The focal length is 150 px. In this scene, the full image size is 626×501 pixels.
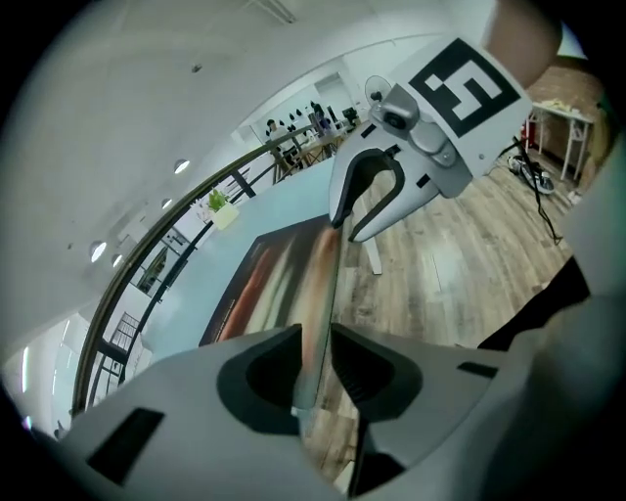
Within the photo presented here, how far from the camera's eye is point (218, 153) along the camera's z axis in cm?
361.5

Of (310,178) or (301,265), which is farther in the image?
(310,178)

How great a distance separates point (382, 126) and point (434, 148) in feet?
0.154

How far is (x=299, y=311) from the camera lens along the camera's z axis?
0.139 m

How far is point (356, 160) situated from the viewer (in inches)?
4.91

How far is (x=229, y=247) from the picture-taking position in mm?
378

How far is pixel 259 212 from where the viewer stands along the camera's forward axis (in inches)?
17.55

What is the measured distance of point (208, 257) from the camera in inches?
16.67

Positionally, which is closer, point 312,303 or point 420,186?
point 420,186

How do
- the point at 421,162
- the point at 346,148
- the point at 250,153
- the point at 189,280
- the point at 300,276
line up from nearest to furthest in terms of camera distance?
the point at 421,162, the point at 346,148, the point at 300,276, the point at 189,280, the point at 250,153

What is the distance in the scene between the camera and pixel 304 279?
16.4 cm

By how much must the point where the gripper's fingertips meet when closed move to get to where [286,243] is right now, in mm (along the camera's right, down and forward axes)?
(-52, -65, 124)

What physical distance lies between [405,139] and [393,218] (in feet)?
0.227

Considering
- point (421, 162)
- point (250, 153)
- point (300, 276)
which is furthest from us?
point (250, 153)

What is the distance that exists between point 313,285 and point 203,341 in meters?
0.195

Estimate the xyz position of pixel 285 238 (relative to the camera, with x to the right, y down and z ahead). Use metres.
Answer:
(-0.048, -0.021, 0.246)

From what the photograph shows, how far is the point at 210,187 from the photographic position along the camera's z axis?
0.845 metres

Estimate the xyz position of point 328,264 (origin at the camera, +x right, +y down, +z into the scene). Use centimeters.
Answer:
(1.6, 1.6, 16.3)

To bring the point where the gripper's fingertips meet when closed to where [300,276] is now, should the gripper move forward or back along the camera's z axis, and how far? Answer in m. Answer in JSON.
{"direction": "forward", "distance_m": 0.060}

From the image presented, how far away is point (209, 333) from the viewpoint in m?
0.179

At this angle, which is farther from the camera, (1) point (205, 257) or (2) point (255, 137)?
(2) point (255, 137)

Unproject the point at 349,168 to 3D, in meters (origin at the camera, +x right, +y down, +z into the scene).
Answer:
(0.035, -0.080, 0.132)

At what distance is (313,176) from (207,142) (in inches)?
195.68

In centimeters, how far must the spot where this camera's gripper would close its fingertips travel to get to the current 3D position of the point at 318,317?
1.8

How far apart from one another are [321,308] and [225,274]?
0.783 ft

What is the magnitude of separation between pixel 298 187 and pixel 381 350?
44.2 cm

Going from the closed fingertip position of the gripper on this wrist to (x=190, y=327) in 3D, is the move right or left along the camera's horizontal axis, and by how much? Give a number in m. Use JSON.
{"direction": "left", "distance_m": 0.246}
